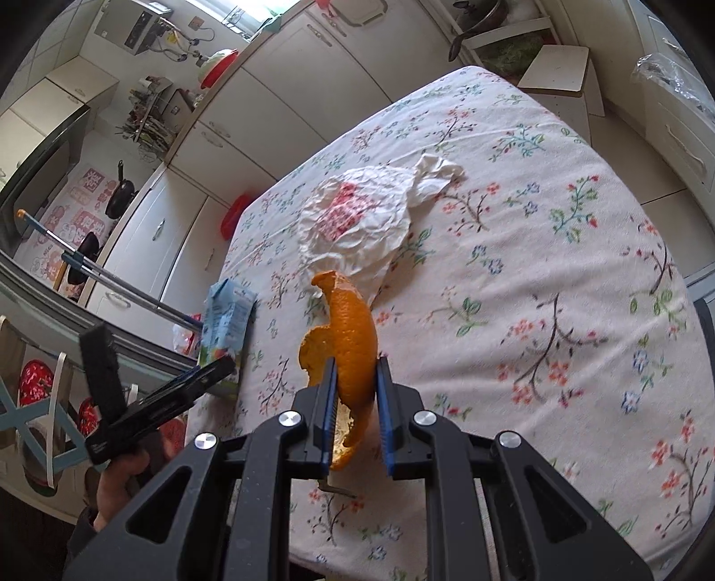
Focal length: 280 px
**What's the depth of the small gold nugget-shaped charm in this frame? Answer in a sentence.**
I'd need a view that shows the small gold nugget-shaped charm, and this one doesn't.

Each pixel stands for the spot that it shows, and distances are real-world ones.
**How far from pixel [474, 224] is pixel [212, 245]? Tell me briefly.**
Pixel [212, 245] and pixel [474, 224] are 148.5 centimetres apart.

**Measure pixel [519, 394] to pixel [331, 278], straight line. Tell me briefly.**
The distance from pixel [519, 394] to pixel [331, 278] is 10.6 centimetres.

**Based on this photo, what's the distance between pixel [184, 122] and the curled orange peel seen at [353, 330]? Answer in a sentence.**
The segment joining pixel [184, 122] and the curled orange peel seen at [353, 330] has a length of 199.4 centimetres.

